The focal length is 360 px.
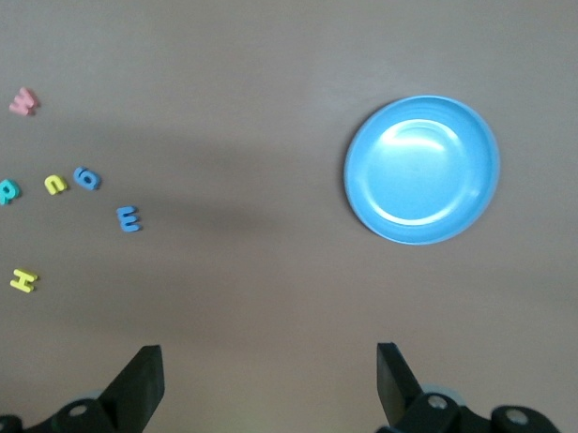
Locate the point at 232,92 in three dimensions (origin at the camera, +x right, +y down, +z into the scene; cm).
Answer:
(-7.5, -16.5, 48.3)

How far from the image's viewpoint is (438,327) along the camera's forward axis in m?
0.551

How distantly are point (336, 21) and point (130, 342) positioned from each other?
566 millimetres

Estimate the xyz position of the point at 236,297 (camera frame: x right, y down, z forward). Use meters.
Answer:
(-0.079, 0.124, 0.556)

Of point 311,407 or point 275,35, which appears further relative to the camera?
point 311,407

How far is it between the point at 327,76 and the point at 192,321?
1.353 ft

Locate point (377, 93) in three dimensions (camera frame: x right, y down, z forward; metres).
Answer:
(0.116, -0.162, 0.474)

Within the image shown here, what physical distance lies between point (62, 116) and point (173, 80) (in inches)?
6.51

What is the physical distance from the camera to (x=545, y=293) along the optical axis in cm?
52.9

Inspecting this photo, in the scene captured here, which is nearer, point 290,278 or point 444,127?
point 444,127

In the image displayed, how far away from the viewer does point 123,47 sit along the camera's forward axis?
476mm

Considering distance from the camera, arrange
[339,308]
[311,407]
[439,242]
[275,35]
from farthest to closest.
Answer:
[311,407] → [339,308] → [439,242] → [275,35]

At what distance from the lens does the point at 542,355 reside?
21.81 inches

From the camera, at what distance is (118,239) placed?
542mm

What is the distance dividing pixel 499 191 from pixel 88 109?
0.577 m

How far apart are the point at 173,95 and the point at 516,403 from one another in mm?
708

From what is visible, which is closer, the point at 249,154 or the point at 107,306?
the point at 249,154

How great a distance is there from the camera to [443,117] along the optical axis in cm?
46.9

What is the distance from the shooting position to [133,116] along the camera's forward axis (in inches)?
19.56

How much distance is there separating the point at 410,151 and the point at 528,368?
0.400 metres

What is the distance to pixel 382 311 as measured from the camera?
550 millimetres

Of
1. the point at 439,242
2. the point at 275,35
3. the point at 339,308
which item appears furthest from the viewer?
the point at 339,308

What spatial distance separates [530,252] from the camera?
515 mm
